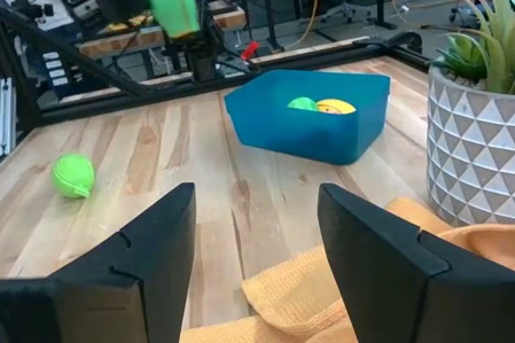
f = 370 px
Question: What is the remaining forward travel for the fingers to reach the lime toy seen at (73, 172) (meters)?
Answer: 0.316 m.

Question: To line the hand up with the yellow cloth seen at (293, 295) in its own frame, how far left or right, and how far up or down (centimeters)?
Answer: Right 3.4 cm and down 14.6 cm.

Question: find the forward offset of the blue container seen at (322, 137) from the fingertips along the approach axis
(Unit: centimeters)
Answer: 29.2 cm.

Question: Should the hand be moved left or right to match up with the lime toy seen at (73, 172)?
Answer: Left.

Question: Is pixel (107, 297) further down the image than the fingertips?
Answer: Yep.

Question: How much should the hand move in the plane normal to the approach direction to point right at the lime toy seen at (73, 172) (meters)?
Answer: Left 0.204 m and down 0.147 m.

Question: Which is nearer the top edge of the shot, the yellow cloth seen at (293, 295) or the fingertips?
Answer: The fingertips.

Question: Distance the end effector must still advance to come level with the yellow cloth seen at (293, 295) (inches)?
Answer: 4.5 in.

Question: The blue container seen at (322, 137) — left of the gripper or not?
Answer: Nope.

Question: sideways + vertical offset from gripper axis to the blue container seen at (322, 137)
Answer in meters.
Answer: Right 0.091 m and down 0.091 m.

